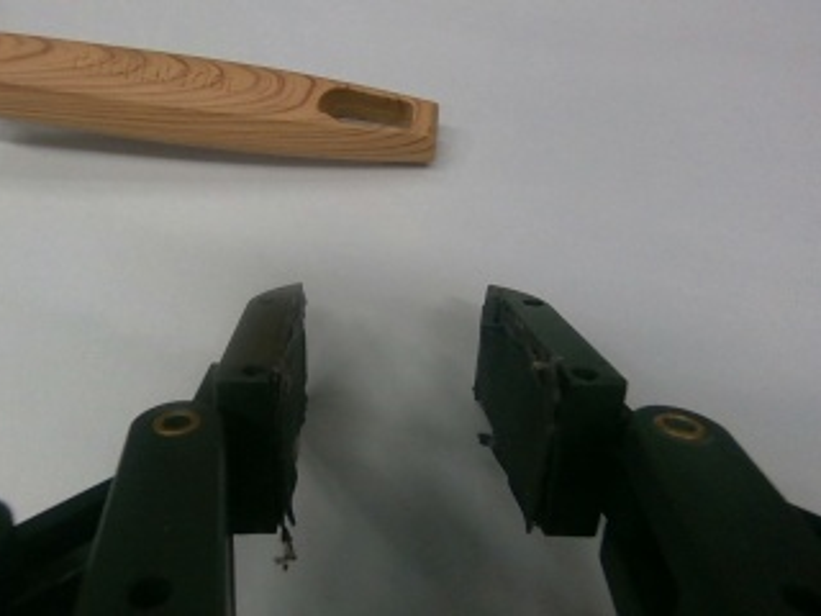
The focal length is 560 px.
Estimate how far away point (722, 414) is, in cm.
11.1
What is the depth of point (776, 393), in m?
0.11
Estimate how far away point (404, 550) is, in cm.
10.0
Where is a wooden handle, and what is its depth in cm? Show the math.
Position in the image: (98, 88)
Edges: (176, 143), (187, 57)
Apparent size = sqrt((187 - 176)^2 + (143 - 57)^2) = 87 px
True size ≈ 2.0 cm
Distance from the camera = focal length * true size / apparent size = 560 * 2.0 / 87 = 12.9 cm
